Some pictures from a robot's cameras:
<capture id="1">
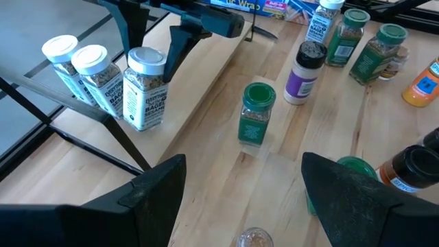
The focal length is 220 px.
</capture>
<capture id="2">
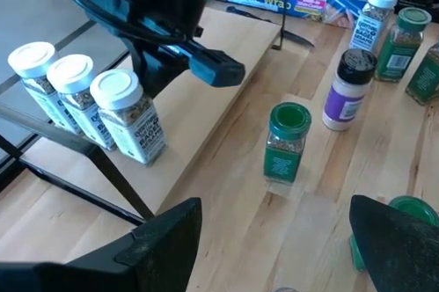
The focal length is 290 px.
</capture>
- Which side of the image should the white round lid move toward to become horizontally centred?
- Right.
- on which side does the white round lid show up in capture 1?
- Left.
